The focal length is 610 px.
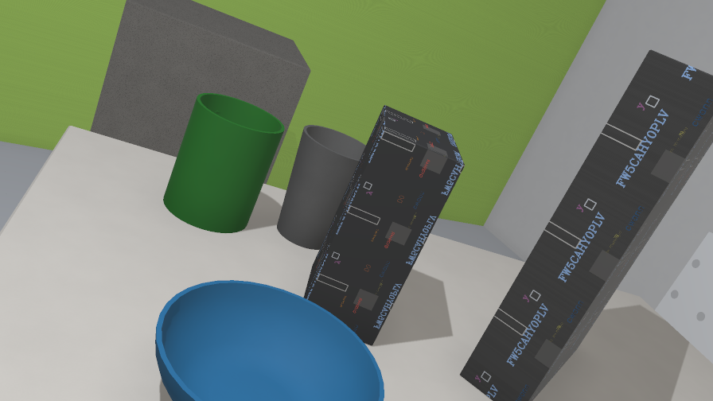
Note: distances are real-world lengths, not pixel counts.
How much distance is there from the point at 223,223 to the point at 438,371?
0.756ft

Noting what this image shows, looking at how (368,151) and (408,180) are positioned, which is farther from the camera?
(368,151)

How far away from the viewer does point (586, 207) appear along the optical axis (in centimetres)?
44.0

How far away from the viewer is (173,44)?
5.069 feet

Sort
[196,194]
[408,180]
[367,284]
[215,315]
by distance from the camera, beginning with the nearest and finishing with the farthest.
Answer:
[215,315]
[408,180]
[367,284]
[196,194]

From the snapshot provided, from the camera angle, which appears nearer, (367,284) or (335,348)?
(335,348)

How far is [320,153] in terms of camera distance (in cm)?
55.8

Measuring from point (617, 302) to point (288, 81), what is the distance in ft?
3.54

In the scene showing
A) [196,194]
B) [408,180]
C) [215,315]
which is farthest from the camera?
[196,194]

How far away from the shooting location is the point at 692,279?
2.971ft

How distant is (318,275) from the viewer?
0.47 metres

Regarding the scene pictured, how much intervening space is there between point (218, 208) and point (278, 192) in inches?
6.29

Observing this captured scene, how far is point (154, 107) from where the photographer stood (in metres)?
1.60

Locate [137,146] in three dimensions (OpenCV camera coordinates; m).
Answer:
(-0.236, -0.058, 0.654)

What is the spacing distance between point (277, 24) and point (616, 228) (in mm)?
2596

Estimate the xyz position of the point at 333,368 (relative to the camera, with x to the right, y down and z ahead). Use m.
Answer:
(-0.015, 0.113, 0.407)

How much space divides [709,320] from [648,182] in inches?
22.39

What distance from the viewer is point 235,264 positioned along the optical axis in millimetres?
518

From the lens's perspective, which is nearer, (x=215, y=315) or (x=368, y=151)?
(x=215, y=315)

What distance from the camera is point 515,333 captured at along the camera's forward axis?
47.7 cm

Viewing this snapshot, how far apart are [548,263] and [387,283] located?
123 millimetres

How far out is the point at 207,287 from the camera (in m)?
0.39

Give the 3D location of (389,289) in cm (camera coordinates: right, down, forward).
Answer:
(2.6, 6.9, 47.2)
